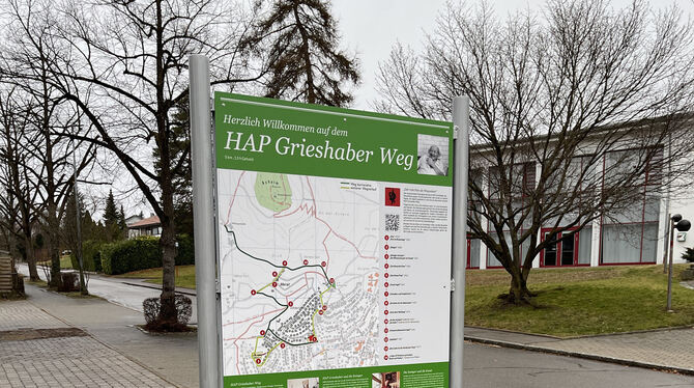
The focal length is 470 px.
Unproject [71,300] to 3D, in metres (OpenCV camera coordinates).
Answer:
(-12.97, 5.01, 22.23)

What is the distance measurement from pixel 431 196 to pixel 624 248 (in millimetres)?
28602

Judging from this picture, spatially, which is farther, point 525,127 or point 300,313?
point 525,127

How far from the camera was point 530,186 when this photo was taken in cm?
1444

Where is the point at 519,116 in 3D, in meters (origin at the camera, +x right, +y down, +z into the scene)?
(5.18, -2.32, 14.16)

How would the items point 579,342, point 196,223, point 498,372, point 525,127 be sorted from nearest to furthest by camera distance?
1. point 196,223
2. point 498,372
3. point 579,342
4. point 525,127

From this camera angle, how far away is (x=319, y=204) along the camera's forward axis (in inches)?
96.8

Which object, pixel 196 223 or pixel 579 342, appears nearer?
pixel 196 223

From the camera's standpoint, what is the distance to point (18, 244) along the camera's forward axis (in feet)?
228

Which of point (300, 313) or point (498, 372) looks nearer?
point (300, 313)

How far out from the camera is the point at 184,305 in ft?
43.8

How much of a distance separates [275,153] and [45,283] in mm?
38291

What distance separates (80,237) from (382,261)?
2600 cm

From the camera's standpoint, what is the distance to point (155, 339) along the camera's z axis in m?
11.9

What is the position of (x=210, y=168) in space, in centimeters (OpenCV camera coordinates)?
(-64, -12, 222)

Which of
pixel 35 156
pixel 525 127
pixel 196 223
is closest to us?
pixel 196 223

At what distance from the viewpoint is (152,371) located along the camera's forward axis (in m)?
8.20

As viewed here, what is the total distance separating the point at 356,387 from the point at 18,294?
2622cm

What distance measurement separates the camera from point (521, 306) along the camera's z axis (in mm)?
15852

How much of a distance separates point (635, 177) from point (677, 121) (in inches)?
70.5

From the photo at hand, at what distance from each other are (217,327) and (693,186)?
18297mm

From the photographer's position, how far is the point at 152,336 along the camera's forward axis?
1229cm

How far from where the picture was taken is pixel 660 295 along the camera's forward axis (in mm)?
15656
